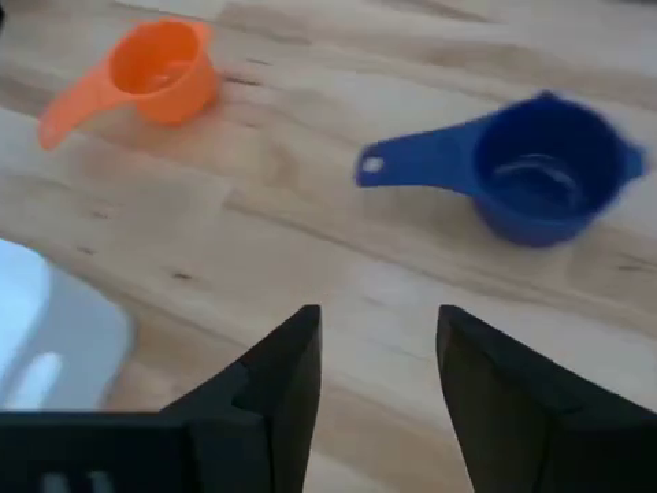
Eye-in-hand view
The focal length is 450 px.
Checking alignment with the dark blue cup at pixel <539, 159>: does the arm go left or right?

Right.

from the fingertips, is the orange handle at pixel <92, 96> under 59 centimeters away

Yes.

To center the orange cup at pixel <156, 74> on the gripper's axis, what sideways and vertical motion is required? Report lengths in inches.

Left by 5.9 inches, up by 2.5 inches.

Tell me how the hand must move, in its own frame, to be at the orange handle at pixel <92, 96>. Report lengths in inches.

Left by 7.0 inches, up by 1.9 inches, forward by 8.6 inches.

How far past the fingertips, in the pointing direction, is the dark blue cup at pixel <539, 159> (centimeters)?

15.5 centimeters.

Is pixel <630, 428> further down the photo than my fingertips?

Yes.

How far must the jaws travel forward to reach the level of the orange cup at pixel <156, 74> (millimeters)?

258 millimeters.

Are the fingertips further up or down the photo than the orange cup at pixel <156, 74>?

Down.

